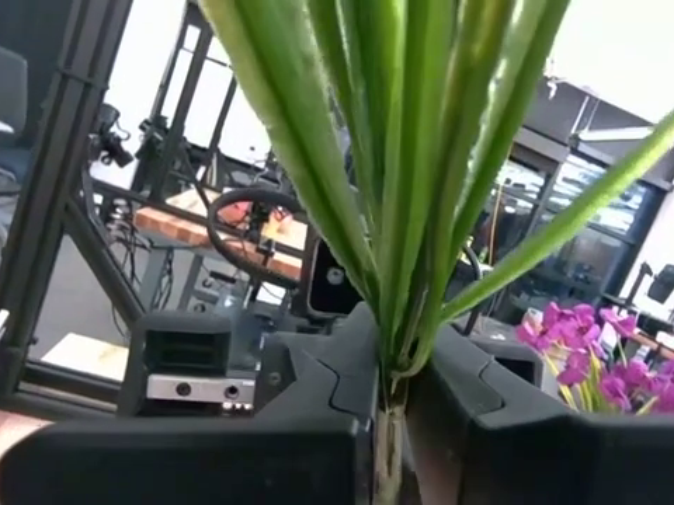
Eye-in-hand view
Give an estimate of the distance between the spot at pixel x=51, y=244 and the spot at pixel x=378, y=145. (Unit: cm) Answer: 46.8cm
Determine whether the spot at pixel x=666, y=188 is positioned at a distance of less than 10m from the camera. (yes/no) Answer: yes
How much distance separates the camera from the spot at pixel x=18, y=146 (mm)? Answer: 2642mm
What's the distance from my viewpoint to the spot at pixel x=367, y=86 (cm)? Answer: 7.7cm
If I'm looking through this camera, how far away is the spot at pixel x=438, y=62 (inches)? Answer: 2.8in
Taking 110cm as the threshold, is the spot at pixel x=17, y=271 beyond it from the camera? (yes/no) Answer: no
